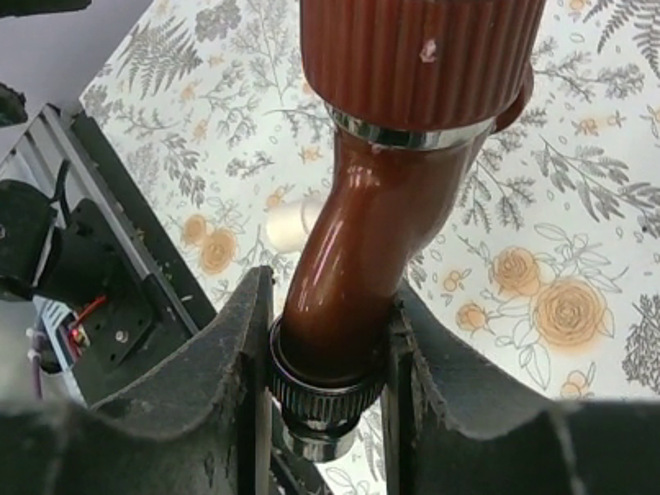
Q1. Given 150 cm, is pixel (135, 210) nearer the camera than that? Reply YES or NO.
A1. YES.

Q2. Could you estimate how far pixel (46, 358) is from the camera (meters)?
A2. Estimated at 0.626 m.

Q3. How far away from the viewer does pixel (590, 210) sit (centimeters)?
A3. Its depth is about 37.0 cm.

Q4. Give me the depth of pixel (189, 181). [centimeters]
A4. Estimated at 59.1 cm.

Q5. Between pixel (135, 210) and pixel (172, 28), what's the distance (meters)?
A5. About 0.216 m.

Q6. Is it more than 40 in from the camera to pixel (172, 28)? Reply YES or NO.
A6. NO.

